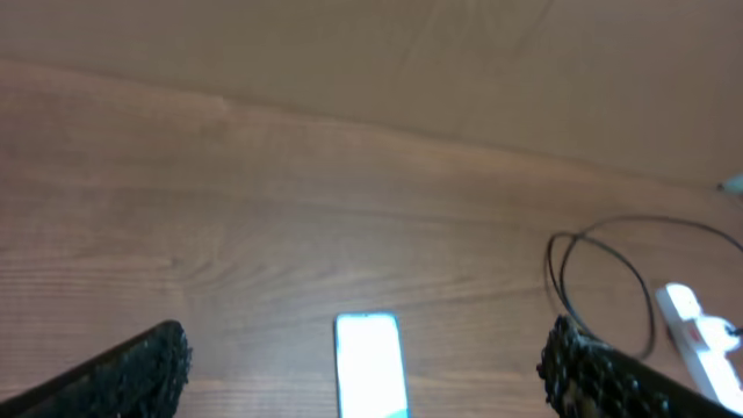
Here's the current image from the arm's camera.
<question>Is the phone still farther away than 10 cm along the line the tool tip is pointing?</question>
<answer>Yes.</answer>
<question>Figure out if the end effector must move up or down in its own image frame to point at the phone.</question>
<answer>Down.</answer>
